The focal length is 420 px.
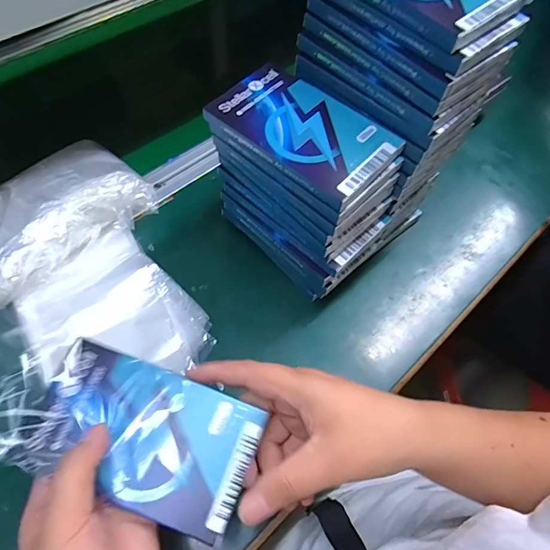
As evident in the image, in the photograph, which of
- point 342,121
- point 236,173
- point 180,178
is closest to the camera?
point 342,121

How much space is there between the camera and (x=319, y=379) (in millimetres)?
251

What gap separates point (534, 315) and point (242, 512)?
0.53 m

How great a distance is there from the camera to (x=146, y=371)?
26.5 centimetres

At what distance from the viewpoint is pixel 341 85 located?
1.063 ft

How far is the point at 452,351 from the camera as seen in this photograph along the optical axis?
978mm

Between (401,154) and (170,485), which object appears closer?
(170,485)

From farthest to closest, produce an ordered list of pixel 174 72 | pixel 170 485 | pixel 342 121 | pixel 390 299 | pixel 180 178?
pixel 174 72, pixel 180 178, pixel 390 299, pixel 342 121, pixel 170 485

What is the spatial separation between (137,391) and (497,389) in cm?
93.2

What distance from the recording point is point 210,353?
1.136ft

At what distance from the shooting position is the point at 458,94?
0.29 m

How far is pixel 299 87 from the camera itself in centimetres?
32.9

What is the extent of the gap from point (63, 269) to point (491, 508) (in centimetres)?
37.6

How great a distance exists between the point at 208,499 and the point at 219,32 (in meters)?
0.83

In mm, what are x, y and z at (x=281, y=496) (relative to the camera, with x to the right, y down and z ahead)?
(4, 121, 227)

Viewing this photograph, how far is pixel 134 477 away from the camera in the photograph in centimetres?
24.2

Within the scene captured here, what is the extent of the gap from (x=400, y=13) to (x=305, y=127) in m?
0.09

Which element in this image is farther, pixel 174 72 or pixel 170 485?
pixel 174 72

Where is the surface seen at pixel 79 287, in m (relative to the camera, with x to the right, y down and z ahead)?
(-0.180, 0.011, 0.383)

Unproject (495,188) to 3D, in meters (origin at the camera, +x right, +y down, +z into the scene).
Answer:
(0.252, -0.098, 0.474)

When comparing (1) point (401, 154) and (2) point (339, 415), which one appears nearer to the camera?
(2) point (339, 415)

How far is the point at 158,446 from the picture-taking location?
250 millimetres

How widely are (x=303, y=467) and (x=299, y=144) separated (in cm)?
21.2
